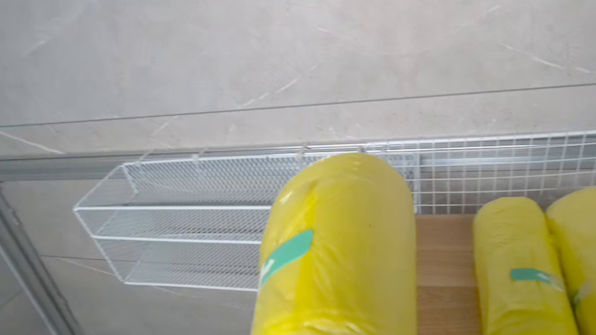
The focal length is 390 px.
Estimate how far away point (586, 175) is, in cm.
45.2
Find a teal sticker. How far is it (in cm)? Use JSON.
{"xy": [297, 245], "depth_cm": 9.8}
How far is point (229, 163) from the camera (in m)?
0.534
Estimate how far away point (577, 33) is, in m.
0.395
